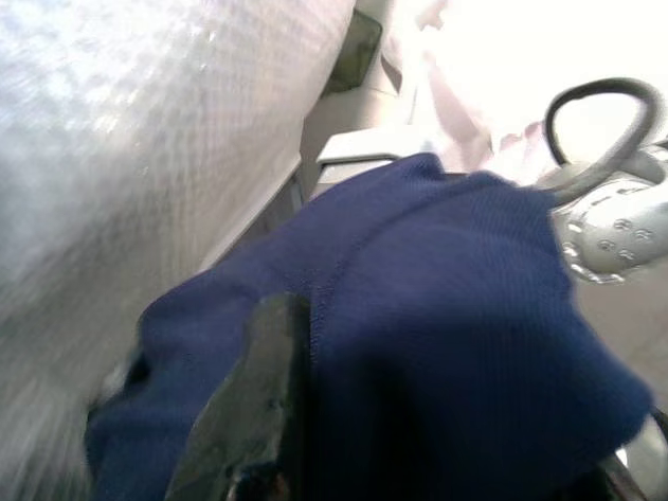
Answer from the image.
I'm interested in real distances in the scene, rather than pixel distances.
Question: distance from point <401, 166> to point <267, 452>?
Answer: Straight-line distance, point <401, 166> to point <267, 452>: 7.0 cm.

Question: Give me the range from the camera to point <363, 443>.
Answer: From the viewpoint of this photo, point <363, 443> is 6.8 cm away.

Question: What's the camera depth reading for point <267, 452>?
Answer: The camera is separated from point <267, 452> by 5.7 cm.

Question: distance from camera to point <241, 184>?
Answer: Seen from the camera, point <241, 184> lies at a depth of 26.3 cm.

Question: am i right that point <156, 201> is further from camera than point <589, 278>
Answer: no

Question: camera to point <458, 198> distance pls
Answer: The estimated depth of point <458, 198> from the camera is 7.8 cm.

